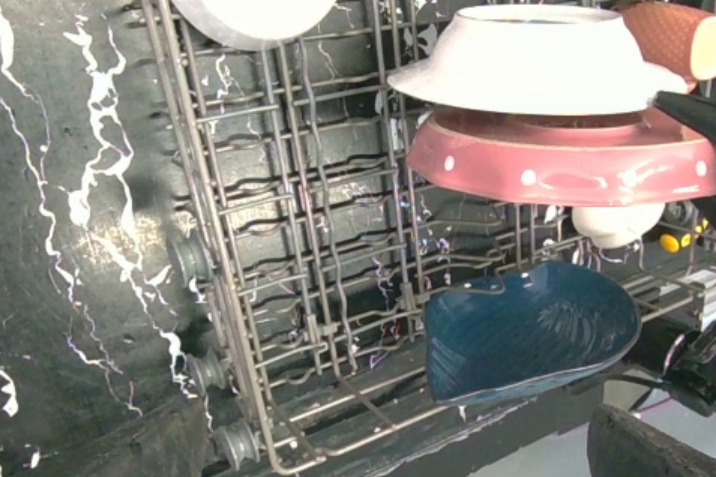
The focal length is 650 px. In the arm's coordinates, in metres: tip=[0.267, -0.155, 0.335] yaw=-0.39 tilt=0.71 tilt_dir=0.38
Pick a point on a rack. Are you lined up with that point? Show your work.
Rack: at (329, 240)
Spot straight below the gripper: (130, 187)
Offset right in the image ≈ 0.126 m
Offset up in the image ≈ -0.049 m
Image right, in the arm's axes = (cos(yaw), sin(yaw)) = (cos(-0.39), sin(-0.39)) = (0.925, -0.380)
Image up, in the arm's axes = (-sin(yaw), cos(yaw)) = (0.380, 0.925)
Move = offset right × image right + offset up × image up = 0.126 × (0.925, -0.380) + (-0.049) × (0.380, 0.925) = (0.098, -0.093) m
Goal = tip + move = (0.267, -0.155) + (0.098, -0.093) = (0.365, -0.248) m
Length of the move = √(0.098² + (-0.093)²) = 0.135 m
Lined up (within 0.02 m)? 0.135 ≥ 0.02, so no
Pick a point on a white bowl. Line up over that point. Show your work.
White bowl: at (529, 57)
Spot straight below the gripper: (130, 187)
Offset right in the image ≈ 0.190 m
Offset up in the image ≈ 0.074 m
Image right, in the arm's axes = (cos(yaw), sin(yaw)) = (cos(-0.39), sin(-0.39)) = (0.925, -0.380)
Image up, in the arm's axes = (-sin(yaw), cos(yaw)) = (0.380, 0.925)
Move = offset right × image right + offset up × image up = 0.190 × (0.925, -0.380) + 0.074 × (0.380, 0.925) = (0.204, -0.004) m
Goal = tip + move = (0.267, -0.155) + (0.204, -0.004) = (0.471, -0.159) m
Length of the move = √(0.204² + (-0.004)²) = 0.204 m
Lined up already (within 0.02 m)? 0.204 ≥ 0.02, so no
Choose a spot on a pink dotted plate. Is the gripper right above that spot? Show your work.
Pink dotted plate: at (613, 161)
Spot straight below the gripper: (130, 187)
Offset right in the image ≈ 0.178 m
Offset up in the image ≈ 0.030 m
Image right, in the arm's axes = (cos(yaw), sin(yaw)) = (cos(-0.39), sin(-0.39)) = (0.925, -0.380)
Image up, in the arm's axes = (-sin(yaw), cos(yaw)) = (0.380, 0.925)
Move = offset right × image right + offset up × image up = 0.178 × (0.925, -0.380) + 0.030 × (0.380, 0.925) = (0.176, -0.040) m
Goal = tip + move = (0.267, -0.155) + (0.176, -0.040) = (0.443, -0.195) m
Length of the move = √(0.176² + (-0.040)²) = 0.180 m
Lined up (within 0.02 m)? 0.180 ≥ 0.02, so no
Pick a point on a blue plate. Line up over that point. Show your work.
Blue plate: at (529, 330)
Spot straight below the gripper: (130, 187)
Offset right in the image ≈ 0.259 m
Offset up in the image ≈ -0.123 m
Image right, in the arm's axes = (cos(yaw), sin(yaw)) = (cos(-0.39), sin(-0.39)) = (0.925, -0.380)
Image up, in the arm's axes = (-sin(yaw), cos(yaw)) = (0.380, 0.925)
Move = offset right × image right + offset up × image up = 0.259 × (0.925, -0.380) + (-0.123) × (0.380, 0.925) = (0.193, -0.212) m
Goal = tip + move = (0.267, -0.155) + (0.193, -0.212) = (0.460, -0.367) m
Length of the move = √(0.193² + (-0.212)²) = 0.287 m
Lined up already (within 0.02 m)? 0.287 ≥ 0.02, so no
